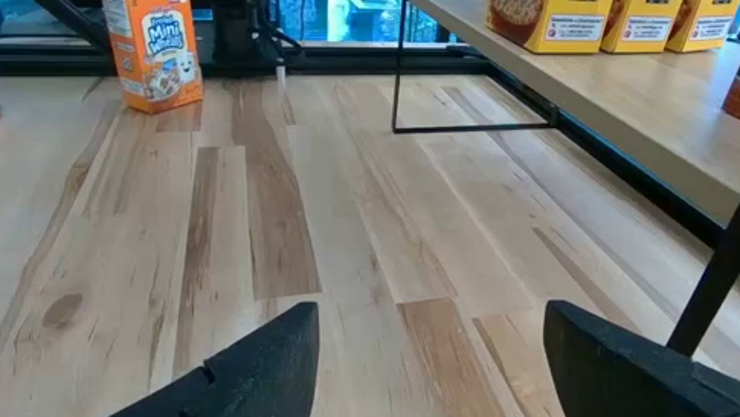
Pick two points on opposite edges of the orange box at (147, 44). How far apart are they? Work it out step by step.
Real size ≈ 8.4 cm
Endpoints: (113, 52), (193, 34)
Size in the image = √((193 - 113)² + (52 - 34)²) = 82 px
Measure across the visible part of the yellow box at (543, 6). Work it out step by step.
Real size ≈ 7.7 cm
Endpoints: (489, 6), (609, 6)
Size in the image = 609 - 489 = 120 px
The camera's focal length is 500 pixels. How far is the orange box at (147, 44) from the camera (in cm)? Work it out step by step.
Distance = focal length · real size / size in the image = 500 · 8.4 / 82 = 51.2 cm
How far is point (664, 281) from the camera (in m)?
0.363
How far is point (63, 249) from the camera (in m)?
0.338
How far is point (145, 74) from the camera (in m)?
0.514
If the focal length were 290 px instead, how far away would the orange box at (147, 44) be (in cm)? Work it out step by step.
Distance = focal length · real size / size in the image = 290 · 8.4 / 82 = 29.7 cm
